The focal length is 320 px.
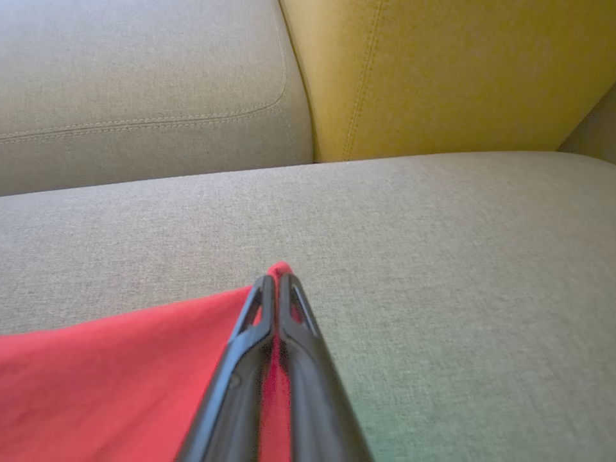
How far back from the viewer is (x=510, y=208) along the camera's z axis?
21.3cm

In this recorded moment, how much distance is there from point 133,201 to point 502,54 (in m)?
0.33

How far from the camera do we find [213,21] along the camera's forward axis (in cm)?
44.4

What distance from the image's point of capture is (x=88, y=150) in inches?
13.41

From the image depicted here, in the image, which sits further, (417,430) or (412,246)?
(412,246)

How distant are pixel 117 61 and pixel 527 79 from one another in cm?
44.5

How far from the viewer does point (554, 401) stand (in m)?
0.14

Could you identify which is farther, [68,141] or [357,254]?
[68,141]

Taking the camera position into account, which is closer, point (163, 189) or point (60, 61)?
point (163, 189)

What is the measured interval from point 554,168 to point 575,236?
0.07 meters

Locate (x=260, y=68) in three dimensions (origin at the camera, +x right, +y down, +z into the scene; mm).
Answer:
(-57, -192, 386)

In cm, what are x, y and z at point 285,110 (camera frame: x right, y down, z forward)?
(-2.7, -14.0, 38.0)

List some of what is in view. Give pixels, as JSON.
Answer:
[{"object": "red cloth", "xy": [52, 384]}]

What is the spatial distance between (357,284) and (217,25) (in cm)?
43.2

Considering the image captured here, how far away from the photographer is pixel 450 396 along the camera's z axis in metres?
0.14

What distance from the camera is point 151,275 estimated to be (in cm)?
17.3

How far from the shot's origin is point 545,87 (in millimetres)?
331

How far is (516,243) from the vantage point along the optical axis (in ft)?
0.63
